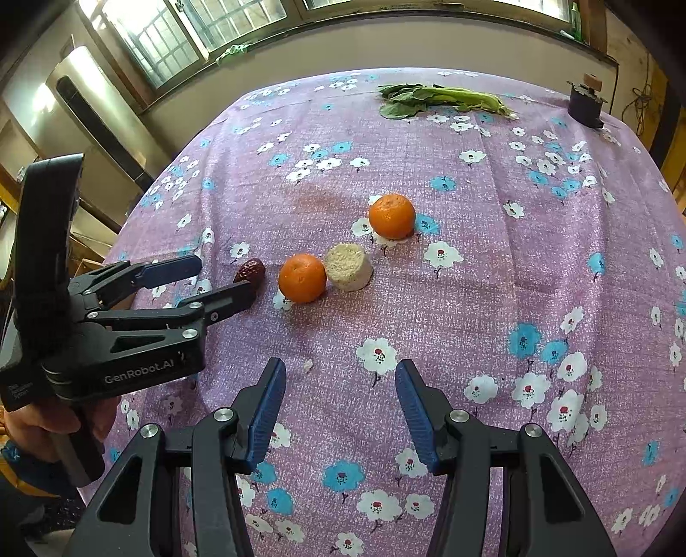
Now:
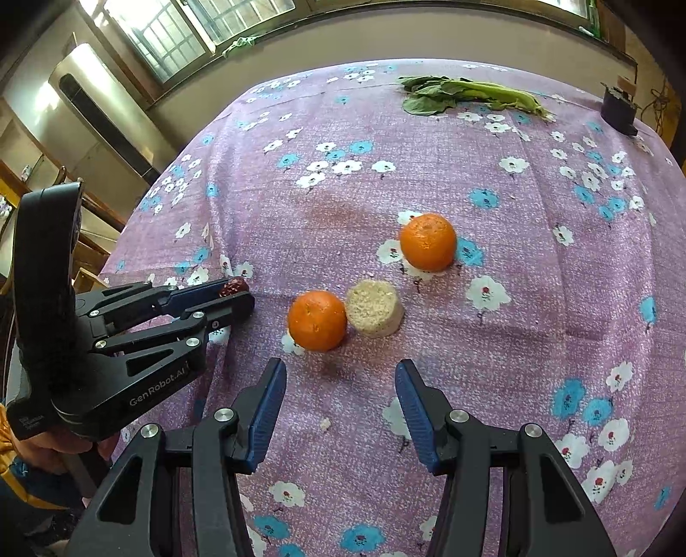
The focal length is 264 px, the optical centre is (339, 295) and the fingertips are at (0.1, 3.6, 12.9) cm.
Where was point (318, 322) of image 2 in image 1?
[303, 275]
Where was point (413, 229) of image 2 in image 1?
[378, 205]
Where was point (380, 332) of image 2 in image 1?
[353, 284]
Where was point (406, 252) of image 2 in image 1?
[373, 224]
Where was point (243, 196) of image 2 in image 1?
[239, 190]
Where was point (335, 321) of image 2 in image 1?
[316, 276]
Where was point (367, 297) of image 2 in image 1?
[341, 256]
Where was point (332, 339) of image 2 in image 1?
[313, 291]
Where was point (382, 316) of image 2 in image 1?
[353, 269]
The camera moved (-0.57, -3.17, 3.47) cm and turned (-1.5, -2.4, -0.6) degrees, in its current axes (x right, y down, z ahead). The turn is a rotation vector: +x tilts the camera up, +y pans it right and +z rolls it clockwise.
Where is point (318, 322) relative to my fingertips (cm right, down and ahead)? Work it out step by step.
In image 1: (303, 275)
Lens distortion: small
With the camera's turn undone = (303, 275) rotated by (1.5, 2.4, 0.6) degrees = (314, 268)
Parallax in y = 268 - 322 = -54 px
Pixels from centre = 268 - 295 = -27 px
Depth = (focal length × move down - pixels from centre × move ahead) / parallax = (264 × (-3.17) - (-27) × 3.47) / (-54) = (-836.88 - (-93.69)) / (-54) = -743.19 / (-54) = 13.8 cm
Right of the camera = (x - centre x) × depth / focal length = (318 - 339) × 13.8 / 264 = -1.1 cm
Down from the camera = (y - centre y) × depth / focal length = (322 - 295) × 13.8 / 264 = 1.4 cm
Offset = (right, down, depth) - fingertips = (-1.1, 1.4, 13.8) - (0.1, 3.6, 12.9) = (-1.2, -2.2, 0.9) cm
Between the fingers? no
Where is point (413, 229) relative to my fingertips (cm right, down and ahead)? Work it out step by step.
In image 1: (378, 205)
Lens distortion: too large to triangulate
Depth by eye ≈ 14.3 cm
Right of the camera ≈ 4.3 cm
Down from the camera ≈ -3.8 cm
Offset = (right, down, depth) - fingertips = (4.3, -3.8, 14.3) - (0.1, 3.6, 12.9) = (4.2, -7.4, 1.4) cm
Between the fingers? no
